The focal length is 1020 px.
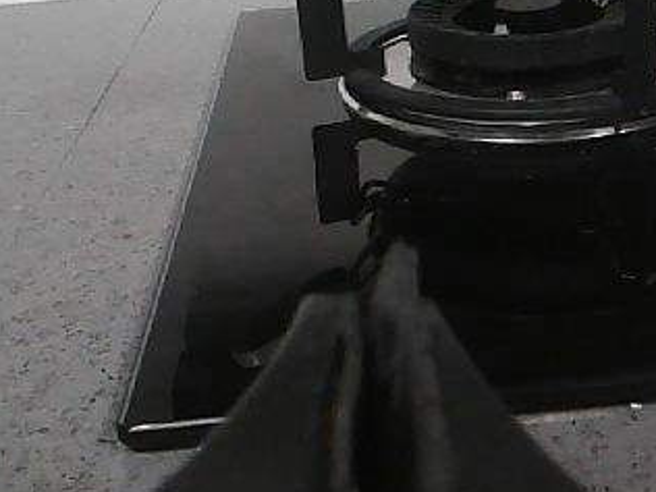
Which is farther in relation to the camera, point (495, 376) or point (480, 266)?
point (480, 266)

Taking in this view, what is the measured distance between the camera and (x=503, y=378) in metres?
0.263

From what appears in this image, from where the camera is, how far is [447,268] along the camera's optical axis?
1.028ft

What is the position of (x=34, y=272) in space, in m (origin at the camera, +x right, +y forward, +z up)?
(-0.099, 0.352, -0.008)

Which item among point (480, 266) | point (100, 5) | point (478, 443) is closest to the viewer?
point (478, 443)

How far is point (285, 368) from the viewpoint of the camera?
0.102m

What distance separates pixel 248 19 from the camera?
612 mm

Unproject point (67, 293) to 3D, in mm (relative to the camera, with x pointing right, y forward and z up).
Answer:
(-83, 336, -15)

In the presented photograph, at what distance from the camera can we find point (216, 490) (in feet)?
0.255

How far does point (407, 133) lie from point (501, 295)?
0.422 ft

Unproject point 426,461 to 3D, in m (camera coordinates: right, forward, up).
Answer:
(0.008, 0.086, -0.018)

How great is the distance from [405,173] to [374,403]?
27.3 cm

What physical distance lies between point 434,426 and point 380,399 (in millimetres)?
20

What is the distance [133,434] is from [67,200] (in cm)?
16.5

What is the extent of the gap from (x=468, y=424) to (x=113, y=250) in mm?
284

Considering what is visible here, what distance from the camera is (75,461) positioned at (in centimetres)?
25.9

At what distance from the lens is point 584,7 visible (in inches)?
16.06

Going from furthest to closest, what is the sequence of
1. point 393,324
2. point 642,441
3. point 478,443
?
point 642,441
point 393,324
point 478,443

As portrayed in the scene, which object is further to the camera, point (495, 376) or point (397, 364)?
point (495, 376)

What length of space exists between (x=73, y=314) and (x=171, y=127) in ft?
0.528

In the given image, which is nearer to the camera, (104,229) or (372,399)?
(372,399)

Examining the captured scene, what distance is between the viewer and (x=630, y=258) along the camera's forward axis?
1.009ft

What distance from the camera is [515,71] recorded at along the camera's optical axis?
41.0 cm
